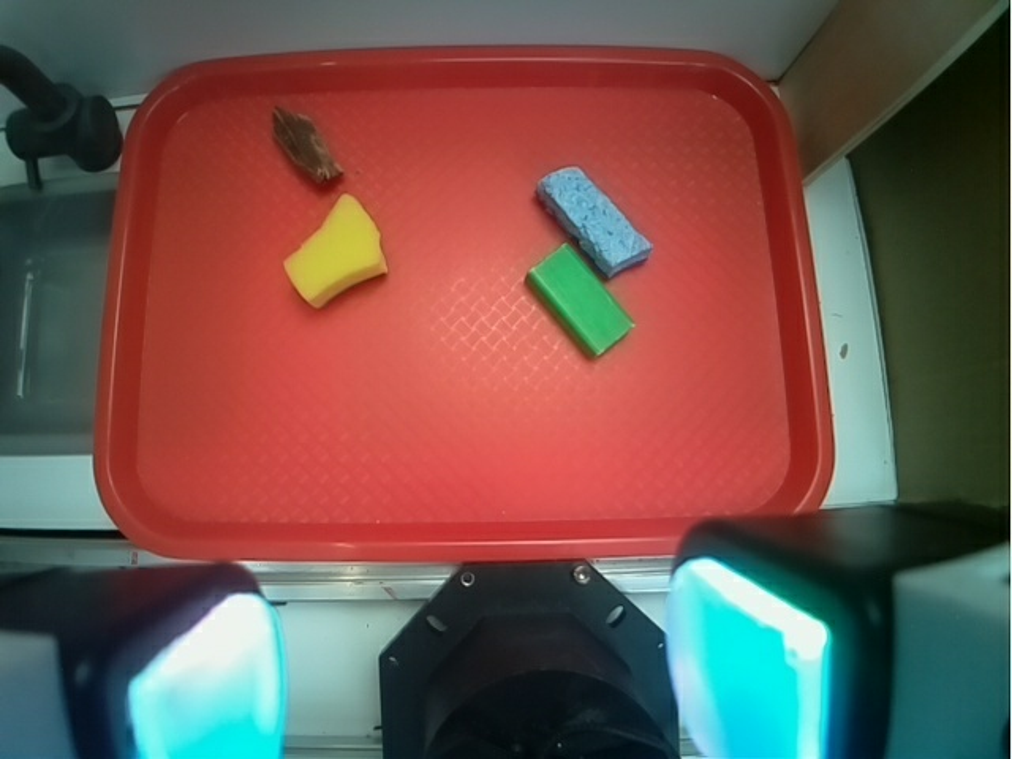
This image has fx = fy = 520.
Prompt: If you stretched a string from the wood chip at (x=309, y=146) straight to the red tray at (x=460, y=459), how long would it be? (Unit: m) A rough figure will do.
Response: 0.21

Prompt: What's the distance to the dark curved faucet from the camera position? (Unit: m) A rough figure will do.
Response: 0.29

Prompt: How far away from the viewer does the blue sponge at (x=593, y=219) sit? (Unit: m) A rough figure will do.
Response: 0.30

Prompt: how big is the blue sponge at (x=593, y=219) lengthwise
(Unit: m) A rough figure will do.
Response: 0.07

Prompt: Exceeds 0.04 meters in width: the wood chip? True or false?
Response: False.

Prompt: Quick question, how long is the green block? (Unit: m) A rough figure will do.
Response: 0.06

